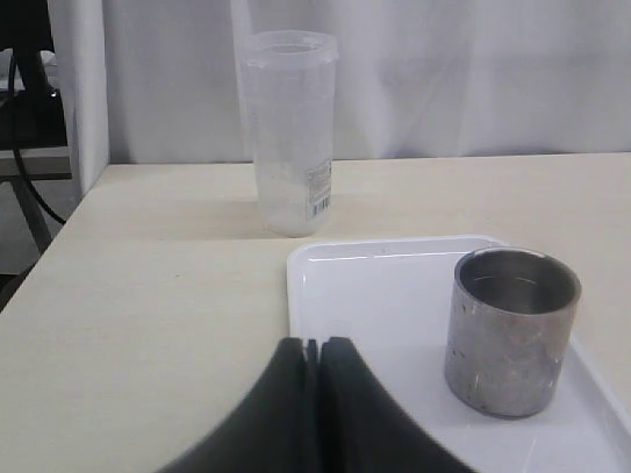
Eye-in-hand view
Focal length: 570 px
What's the real length of the cup, longest dimension?
[A] 10.3 centimeters
[B] 21.9 centimeters
[C] 98.8 centimeters
[D] 46.5 centimeters
Answer: A
Which is nearer in depth, the desk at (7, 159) or the cup?
[A] the desk
[B] the cup
Answer: B
how far is the tray at (360, 292) from the desk in real life
[A] 73.1 centimeters
[B] 51.7 centimeters
[C] 25.9 centimeters
[D] 36.6 centimeters
Answer: B
Distance of the tray from the lens?
[A] 45.7 centimeters
[B] 91.6 centimeters
Answer: A
